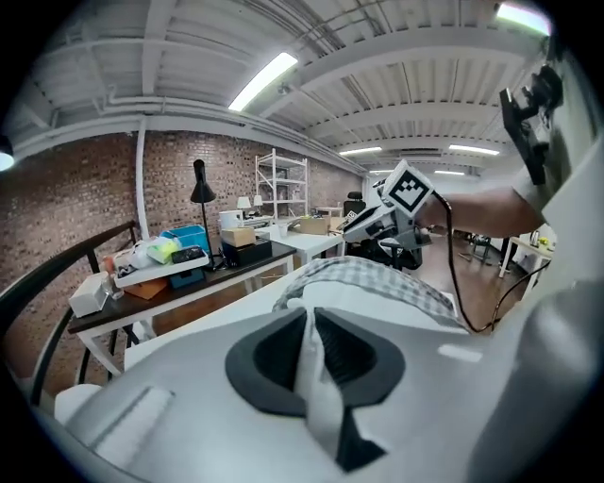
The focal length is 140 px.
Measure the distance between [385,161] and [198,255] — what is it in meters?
6.31

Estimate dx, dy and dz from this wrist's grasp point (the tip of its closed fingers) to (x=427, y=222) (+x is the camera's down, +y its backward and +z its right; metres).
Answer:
(-0.086, -0.120, 0.230)

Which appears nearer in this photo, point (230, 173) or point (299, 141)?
point (230, 173)

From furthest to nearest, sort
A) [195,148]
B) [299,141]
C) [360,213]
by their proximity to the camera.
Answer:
[299,141] > [195,148] > [360,213]

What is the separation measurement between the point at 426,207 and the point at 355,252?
1678 mm

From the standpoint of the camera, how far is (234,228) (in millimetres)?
765

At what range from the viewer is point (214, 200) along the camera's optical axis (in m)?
2.33

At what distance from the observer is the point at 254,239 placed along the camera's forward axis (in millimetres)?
733

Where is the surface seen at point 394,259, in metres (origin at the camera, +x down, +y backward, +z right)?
(0.218, -1.315, 0.904)

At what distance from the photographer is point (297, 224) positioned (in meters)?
1.35

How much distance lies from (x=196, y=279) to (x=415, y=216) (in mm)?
747

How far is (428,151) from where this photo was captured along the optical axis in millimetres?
3324

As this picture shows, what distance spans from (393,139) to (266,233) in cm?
457.6

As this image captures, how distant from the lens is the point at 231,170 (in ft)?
8.03

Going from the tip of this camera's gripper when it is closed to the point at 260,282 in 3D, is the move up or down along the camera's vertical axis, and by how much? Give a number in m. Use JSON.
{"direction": "down", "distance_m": 0.444}

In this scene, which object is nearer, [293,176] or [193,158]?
[193,158]

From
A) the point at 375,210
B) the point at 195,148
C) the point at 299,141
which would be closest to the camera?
the point at 375,210

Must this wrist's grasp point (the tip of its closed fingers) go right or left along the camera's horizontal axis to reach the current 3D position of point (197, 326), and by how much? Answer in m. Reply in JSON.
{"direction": "left", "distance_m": 0.293}

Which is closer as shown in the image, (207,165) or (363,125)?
(207,165)

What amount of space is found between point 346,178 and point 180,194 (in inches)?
226.29

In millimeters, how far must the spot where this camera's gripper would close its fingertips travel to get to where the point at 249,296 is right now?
400

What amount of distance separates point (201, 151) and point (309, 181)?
290.5 cm

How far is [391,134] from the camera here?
3.13 m

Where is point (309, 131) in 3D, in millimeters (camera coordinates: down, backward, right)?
(-2798, -3226, 78)

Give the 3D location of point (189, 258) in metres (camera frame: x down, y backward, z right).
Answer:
(0.082, -0.479, -0.469)

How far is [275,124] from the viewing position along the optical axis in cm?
230.8

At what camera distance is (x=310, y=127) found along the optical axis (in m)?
3.15
